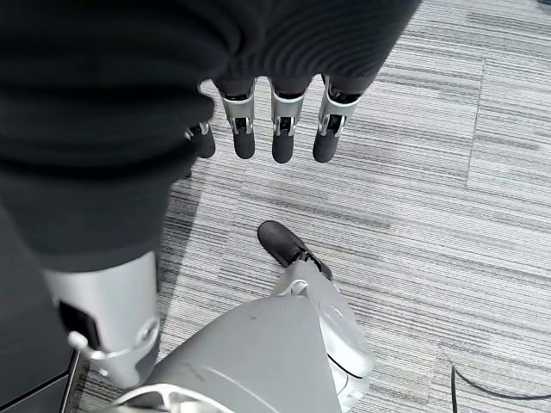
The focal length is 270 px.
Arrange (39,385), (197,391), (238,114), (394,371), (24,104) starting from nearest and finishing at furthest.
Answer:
1. (24,104)
2. (197,391)
3. (238,114)
4. (39,385)
5. (394,371)

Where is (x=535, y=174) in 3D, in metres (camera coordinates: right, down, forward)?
(0.587, -0.099, 0.579)

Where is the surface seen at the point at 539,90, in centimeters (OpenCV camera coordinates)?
(62.4, -29.3, 59.9)

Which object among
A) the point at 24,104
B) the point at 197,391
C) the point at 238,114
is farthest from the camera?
the point at 238,114

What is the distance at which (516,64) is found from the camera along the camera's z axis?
607 mm

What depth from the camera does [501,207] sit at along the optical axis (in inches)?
22.62

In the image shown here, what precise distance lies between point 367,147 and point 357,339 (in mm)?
471

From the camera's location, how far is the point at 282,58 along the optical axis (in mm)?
76

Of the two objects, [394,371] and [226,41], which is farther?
[394,371]

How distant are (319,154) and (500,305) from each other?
619 mm

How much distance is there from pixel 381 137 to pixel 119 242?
0.650 meters

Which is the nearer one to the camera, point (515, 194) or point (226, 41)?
point (226, 41)

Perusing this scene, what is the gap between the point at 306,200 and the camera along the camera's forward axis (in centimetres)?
60.5

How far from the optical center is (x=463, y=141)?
1.949 ft

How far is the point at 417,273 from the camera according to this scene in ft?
1.865

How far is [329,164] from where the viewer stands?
0.611 m

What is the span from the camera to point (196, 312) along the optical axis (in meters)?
0.590

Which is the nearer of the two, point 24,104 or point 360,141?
point 24,104

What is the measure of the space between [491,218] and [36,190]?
74.0 centimetres

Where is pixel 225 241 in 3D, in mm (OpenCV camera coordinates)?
(-83, 48, 607)

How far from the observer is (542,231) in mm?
564

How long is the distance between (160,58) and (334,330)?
0.789ft
